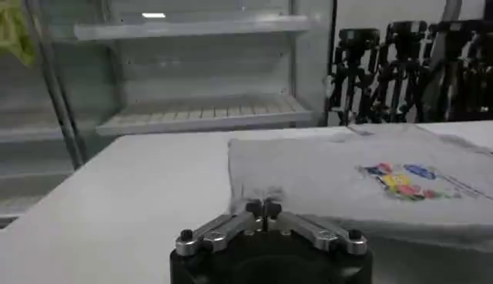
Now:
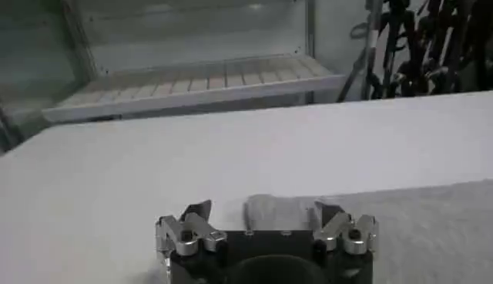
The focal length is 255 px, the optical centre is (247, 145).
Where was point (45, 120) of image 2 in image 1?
[97, 134]
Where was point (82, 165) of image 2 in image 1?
[152, 154]
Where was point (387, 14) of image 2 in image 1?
[346, 69]
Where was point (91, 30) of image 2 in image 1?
[128, 70]
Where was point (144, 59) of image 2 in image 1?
[165, 92]
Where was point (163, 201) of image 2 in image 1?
[200, 168]
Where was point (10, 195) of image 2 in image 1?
[121, 165]
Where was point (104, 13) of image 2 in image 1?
[139, 58]
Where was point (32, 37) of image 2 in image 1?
[93, 76]
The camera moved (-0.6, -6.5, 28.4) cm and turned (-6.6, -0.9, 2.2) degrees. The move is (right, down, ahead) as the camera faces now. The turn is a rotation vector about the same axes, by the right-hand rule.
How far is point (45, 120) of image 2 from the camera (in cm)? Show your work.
Match in image 1: (97, 134)
Lens distortion: small
Without the rotation = (97, 134) rotated by (6.6, 0.9, -2.2) degrees = (100, 110)
Parallax in x = 100 - 45 = 55 px
Pixels from centre = 100 - 247 = -147 px
Depth = (focal length * move right - pixels from centre * move ahead) / parallax = (255 * (-0.6) - (-147) * 28.4) / 55 = (-153 - (-4174.8)) / 55 = 4021.8 / 55 = 73.1 cm
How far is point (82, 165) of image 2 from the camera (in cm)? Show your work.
Match in image 1: (152, 154)
Lens distortion: small
Without the rotation = (152, 154) rotated by (6.6, 0.9, -2.2) degrees = (156, 128)
Parallax in x = 156 - 82 = 74 px
Pixels from centre = 156 - 247 = -91 px
Depth = (focal length * move right - pixels from centre * move ahead) / parallax = (255 * (-0.6) - (-91) * 28.4) / 74 = (-153 - (-2584.4)) / 74 = 2431.4 / 74 = 32.9 cm
